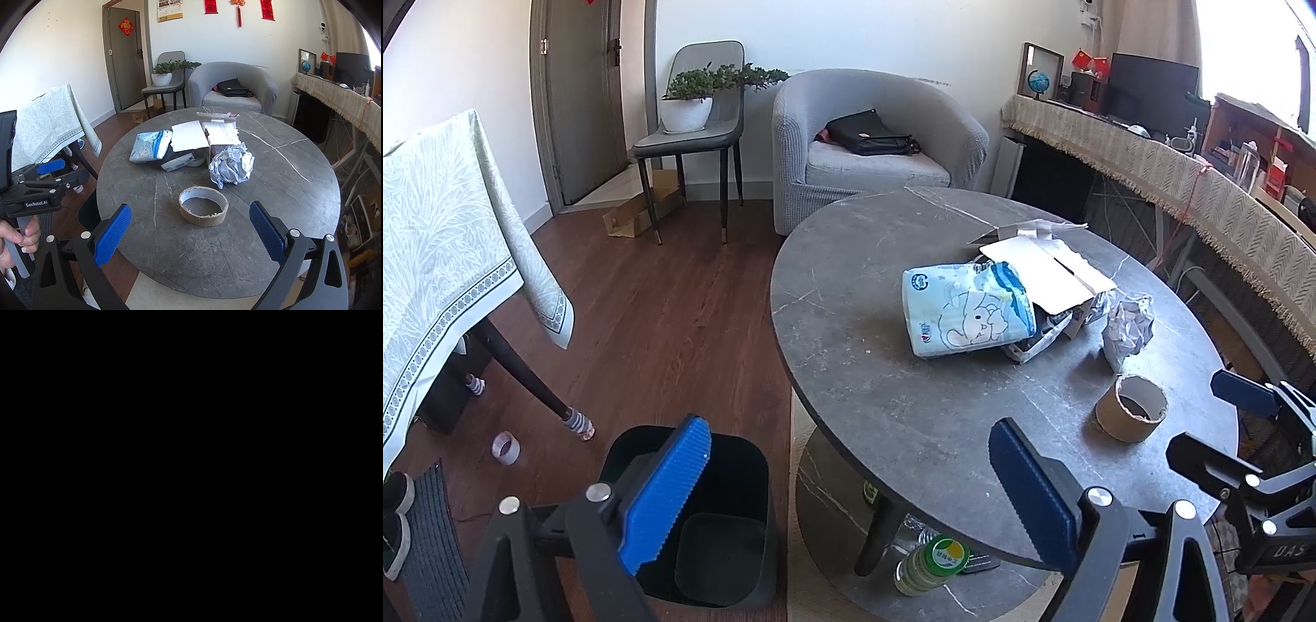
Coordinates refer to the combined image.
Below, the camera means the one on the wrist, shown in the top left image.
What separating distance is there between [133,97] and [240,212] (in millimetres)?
2822

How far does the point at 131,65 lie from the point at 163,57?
113.6 centimetres

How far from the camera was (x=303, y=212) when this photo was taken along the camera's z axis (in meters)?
0.143

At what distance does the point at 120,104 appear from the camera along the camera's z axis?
2.196 meters

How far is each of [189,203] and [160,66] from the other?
1.435 meters

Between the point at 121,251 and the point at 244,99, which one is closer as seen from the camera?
the point at 121,251

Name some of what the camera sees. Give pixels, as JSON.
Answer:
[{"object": "cardboard ring", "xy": [203, 209]}]

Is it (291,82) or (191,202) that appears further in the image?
(291,82)

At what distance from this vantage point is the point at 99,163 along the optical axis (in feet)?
3.615

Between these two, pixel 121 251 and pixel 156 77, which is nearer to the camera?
pixel 121 251

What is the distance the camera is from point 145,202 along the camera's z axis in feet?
0.594

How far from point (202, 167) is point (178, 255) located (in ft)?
0.455

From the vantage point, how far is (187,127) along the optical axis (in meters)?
0.243

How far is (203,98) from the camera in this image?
1098 millimetres

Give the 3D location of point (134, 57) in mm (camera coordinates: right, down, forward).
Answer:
(-1026, -1919, 2073)

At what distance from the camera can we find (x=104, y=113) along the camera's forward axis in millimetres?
1973

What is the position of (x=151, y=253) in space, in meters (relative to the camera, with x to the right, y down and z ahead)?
(-0.041, 0.096, 0.127)

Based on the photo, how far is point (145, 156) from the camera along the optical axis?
0.707 ft
